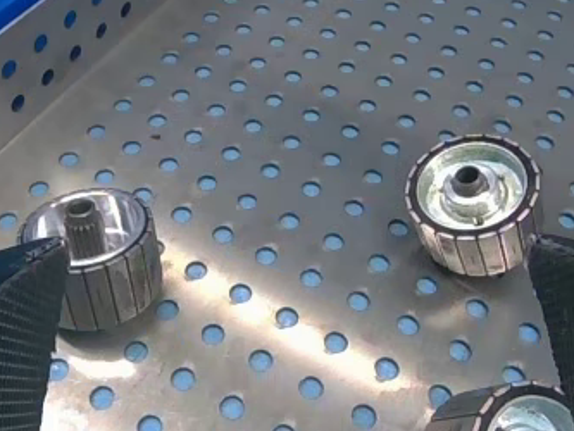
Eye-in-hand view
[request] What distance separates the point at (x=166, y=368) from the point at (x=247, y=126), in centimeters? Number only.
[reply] 10
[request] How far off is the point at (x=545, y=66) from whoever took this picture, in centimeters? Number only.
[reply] 29
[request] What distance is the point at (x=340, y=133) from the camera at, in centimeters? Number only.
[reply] 26
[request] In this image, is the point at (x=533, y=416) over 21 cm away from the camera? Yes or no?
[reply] No
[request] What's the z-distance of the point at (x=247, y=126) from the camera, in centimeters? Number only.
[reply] 26
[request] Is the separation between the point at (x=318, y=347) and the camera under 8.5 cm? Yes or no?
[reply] No
